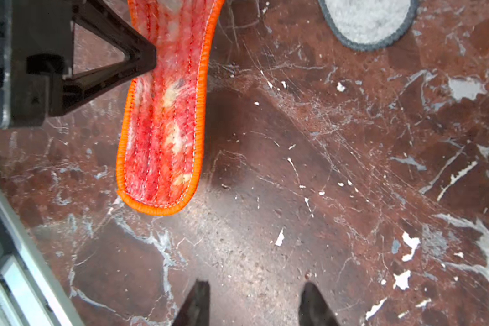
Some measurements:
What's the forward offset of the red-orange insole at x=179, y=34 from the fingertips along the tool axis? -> 151 mm.
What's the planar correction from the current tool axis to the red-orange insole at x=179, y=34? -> Left: 51 mm and up: 42 mm.
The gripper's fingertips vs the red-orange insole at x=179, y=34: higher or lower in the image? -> Lower.
